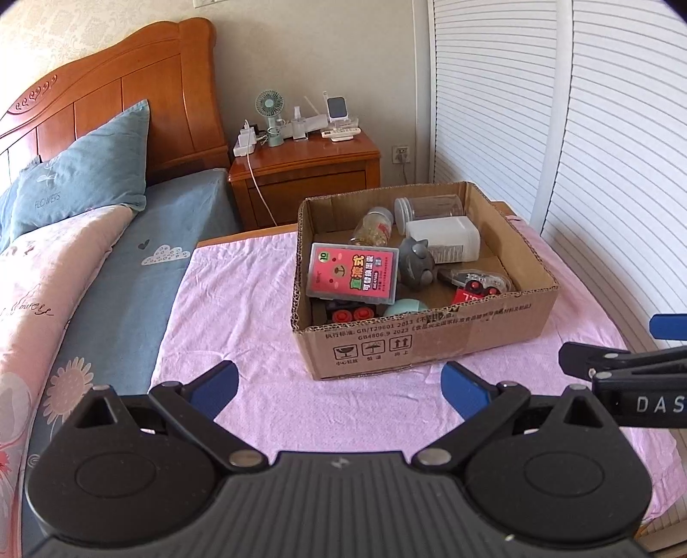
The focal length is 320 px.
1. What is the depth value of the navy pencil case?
I don't see any navy pencil case in this image.
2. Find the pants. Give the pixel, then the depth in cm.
I can't spot any pants.
3. What distance separates the pink card case at pixel [352, 271] from the surface at [533, 150]?
I get 66.5 centimeters.
4. distance camera the surface at [194, 150]
Looks like 98.6 centimeters.
5. From the camera, how far is the surface at [384, 204]?
It's 44.7 centimeters away.
